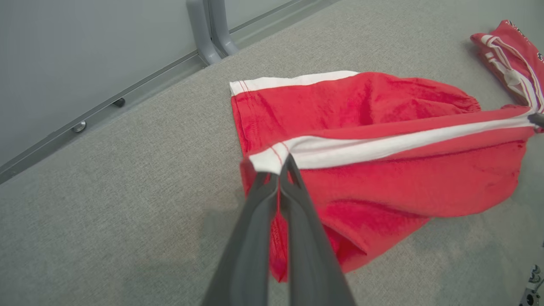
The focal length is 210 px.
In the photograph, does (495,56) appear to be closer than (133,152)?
No

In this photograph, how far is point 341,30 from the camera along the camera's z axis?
0.263 m

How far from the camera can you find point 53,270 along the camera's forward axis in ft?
0.448

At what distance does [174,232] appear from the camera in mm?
158

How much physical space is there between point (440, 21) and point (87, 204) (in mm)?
484

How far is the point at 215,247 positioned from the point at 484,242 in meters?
0.278

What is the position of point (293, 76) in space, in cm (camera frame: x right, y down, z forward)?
(2.3, -7.6, 22.5)

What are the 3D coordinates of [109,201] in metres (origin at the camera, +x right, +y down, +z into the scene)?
(-0.127, 0.042, 0.157)

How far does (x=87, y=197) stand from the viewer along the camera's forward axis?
0.511ft

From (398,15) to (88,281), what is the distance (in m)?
0.445

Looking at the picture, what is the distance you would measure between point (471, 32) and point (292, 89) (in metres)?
0.325

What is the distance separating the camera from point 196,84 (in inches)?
8.11

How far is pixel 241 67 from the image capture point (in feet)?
0.733

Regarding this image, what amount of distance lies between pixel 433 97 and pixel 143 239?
1.035 ft

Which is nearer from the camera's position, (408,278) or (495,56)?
(408,278)

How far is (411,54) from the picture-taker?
0.266 metres

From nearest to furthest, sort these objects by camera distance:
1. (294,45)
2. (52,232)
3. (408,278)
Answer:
(52,232), (408,278), (294,45)

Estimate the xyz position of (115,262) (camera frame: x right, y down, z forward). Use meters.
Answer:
(-0.114, 0.084, 0.146)

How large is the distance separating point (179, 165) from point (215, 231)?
0.061 metres

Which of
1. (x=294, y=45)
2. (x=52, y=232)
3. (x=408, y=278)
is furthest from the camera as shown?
(x=294, y=45)

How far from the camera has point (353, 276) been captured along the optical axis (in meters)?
0.173

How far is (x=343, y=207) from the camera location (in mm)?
175

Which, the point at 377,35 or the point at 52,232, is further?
the point at 377,35
